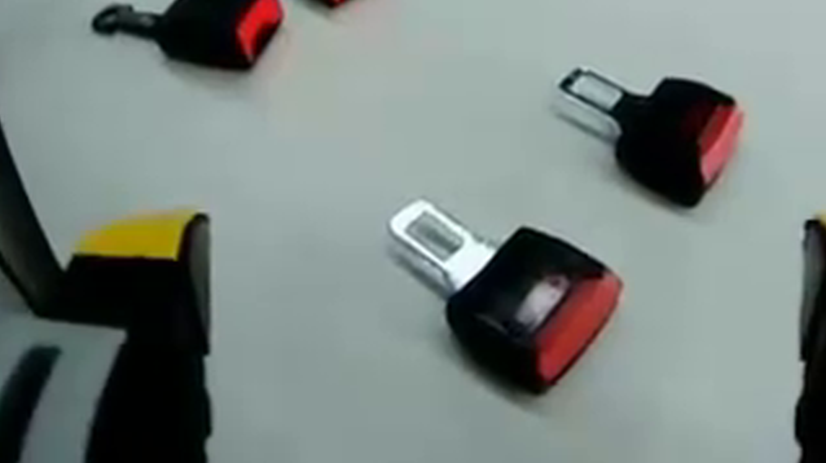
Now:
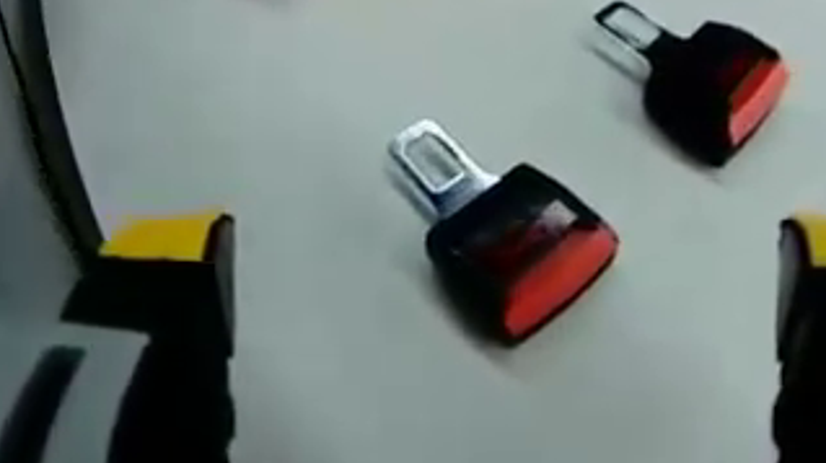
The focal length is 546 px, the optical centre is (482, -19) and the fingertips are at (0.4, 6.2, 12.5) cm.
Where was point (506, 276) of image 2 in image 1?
[526, 330]
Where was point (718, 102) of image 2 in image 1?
[687, 148]
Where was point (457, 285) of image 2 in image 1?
[479, 347]
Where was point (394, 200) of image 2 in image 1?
[403, 278]
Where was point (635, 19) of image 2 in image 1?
[598, 83]
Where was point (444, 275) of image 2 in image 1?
[464, 340]
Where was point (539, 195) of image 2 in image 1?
[545, 253]
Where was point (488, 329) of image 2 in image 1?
[514, 382]
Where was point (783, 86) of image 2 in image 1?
[739, 128]
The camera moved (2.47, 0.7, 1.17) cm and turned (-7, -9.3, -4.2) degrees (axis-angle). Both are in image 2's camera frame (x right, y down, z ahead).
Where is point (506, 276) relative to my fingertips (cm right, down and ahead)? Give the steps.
Match in image 1: (526, 330)
Lens distortion: noticeable, but triangulation still works here
Without the rotation = (526, 330) rotated by (7, 9.3, 4.2) degrees = (589, 254)
Shift in x = 589 - 506 = 83 px
Pixels from centre = 589 - 482 = 107 px
Depth = (focal length * move right - pixels from centre * move ahead) / shift = (546 * 2.47 - 107 * 1.17) / 83 = (1348.62 - 125.19) / 83 = 1223.43 / 83 = 14.7 cm
Right of the camera: about 0.7 cm
Down from the camera: about 8.9 cm
Offset = (right, down, depth) - fingertips = (0.7, 8.9, 14.7) - (0.4, 6.2, 12.5) = (0.3, 2.7, 2.2) cm
If I closed now, would that point be between the fingertips? no
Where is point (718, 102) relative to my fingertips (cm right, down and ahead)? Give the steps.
Match in image 1: (687, 148)
Lens distortion: noticeable, but triangulation still works here
Without the rotation = (687, 148) rotated by (7, 9.3, 4.2) degrees = (776, 105)
Shift in x = 776 - 718 = 58 px
Pixels from centre = 776 - 482 = 294 px
Depth = (focal length * move right - pixels from centre * move ahead) / shift = (546 * 2.47 - 294 * 1.17) / 58 = (1348.62 - 343.98) / 58 = 1004.64 / 58 = 17.3 cm
Right of the camera: about 8.2 cm
Down from the camera: about 4.2 cm
Offset = (right, down, depth) - fingertips = (8.2, 4.2, 17.3) - (0.4, 6.2, 12.5) = (7.8, -2.0, 4.8) cm
If I closed now, would that point be between the fingertips? no
